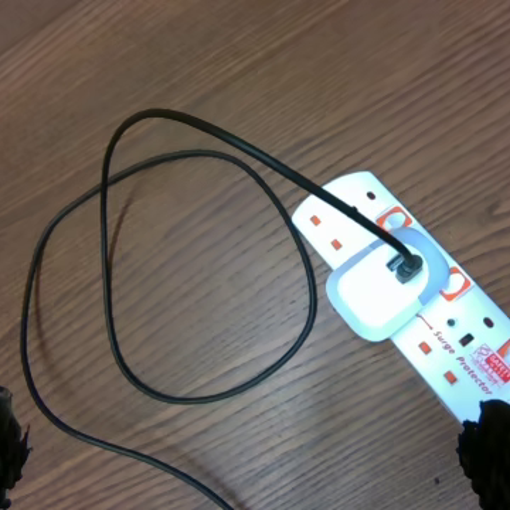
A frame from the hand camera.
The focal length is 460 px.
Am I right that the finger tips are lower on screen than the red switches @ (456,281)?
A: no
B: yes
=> B
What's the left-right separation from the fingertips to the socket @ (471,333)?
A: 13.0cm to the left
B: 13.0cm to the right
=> B
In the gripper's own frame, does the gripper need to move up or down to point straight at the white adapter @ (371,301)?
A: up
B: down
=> B
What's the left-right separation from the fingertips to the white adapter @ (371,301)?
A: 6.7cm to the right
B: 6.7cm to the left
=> A
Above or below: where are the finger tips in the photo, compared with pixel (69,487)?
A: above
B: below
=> A
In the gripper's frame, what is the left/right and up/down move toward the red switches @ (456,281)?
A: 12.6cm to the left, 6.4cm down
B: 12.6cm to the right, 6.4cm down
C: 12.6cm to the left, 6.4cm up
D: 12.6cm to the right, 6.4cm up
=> B
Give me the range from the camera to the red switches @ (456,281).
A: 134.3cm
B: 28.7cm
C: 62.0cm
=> B
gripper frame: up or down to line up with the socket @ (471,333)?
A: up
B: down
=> B
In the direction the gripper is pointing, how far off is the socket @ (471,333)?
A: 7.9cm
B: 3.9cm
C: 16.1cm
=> C
